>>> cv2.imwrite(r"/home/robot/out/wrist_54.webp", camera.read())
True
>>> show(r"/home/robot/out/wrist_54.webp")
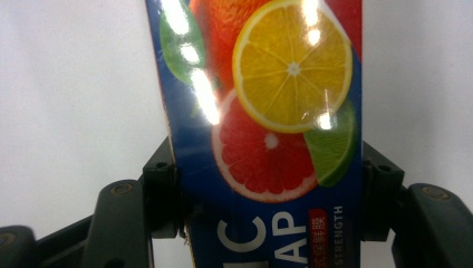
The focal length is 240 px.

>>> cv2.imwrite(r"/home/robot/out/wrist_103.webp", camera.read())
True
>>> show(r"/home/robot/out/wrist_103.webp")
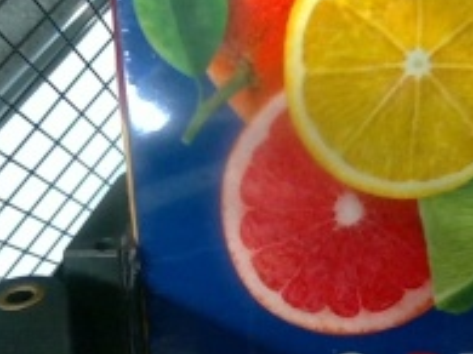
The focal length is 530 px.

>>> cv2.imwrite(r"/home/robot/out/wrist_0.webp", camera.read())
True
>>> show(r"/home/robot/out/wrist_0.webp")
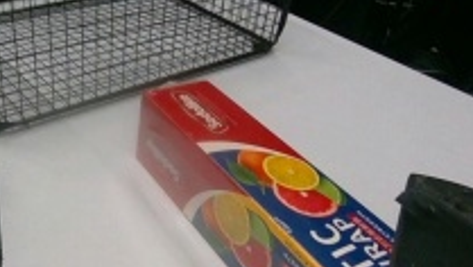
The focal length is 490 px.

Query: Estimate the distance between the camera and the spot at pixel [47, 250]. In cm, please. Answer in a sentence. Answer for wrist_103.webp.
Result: I'd say 27.7 cm.
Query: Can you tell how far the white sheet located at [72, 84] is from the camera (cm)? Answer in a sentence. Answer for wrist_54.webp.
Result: It's roughly 11.5 cm from the lens.
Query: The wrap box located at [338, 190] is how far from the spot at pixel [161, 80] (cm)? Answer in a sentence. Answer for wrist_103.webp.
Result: My estimate is 2.2 cm.
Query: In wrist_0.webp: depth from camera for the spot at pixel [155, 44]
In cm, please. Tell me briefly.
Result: 50.4 cm from the camera.
